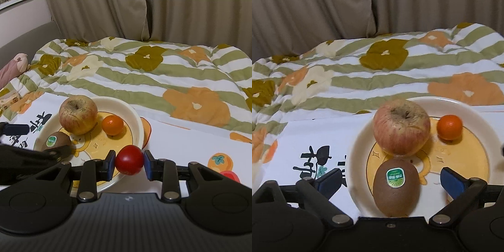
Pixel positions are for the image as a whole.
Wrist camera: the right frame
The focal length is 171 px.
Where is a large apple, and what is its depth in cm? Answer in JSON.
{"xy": [401, 127], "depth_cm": 17.9}
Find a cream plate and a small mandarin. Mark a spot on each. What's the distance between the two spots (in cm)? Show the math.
Cream plate: pixel (483, 132), depth ≈ 20.8 cm
Small mandarin: pixel (449, 127), depth ≈ 20.9 cm
Gap across the image ≈ 5.2 cm
Depth gap = 20.9 − 20.8 = 0.1 cm
Total distance = √(gap across the image² + depth gap²) = √(5.2² + 0.1²) = 5.2 cm
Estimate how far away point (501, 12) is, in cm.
79.9
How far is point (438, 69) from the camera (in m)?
0.639
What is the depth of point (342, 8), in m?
0.846
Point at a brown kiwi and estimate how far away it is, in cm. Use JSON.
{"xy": [395, 189], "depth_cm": 15.7}
